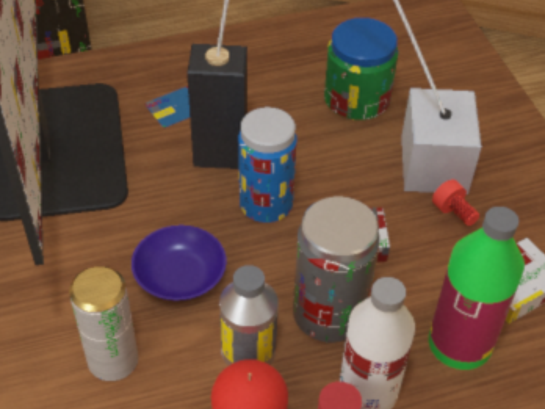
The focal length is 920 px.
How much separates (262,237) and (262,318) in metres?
0.203

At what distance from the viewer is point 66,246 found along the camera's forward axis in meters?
1.059

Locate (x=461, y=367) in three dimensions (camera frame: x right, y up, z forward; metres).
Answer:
(0.199, -0.171, 0.957)

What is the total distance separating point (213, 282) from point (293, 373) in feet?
0.441

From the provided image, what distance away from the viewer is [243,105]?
1.065 metres

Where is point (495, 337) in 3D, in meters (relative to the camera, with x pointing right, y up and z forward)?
(0.228, -0.136, 0.931)

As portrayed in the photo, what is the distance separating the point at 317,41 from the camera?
1.314 meters

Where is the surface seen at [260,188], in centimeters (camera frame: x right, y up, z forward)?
(-1.3, 1.7, 104.0)

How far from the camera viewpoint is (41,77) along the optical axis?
1251 mm

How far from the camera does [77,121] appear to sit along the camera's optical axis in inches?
46.55

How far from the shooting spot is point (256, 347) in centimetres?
91.4

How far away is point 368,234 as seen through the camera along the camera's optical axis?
2.893ft

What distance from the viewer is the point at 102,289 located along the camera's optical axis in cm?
85.5

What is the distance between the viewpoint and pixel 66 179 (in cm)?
111.5
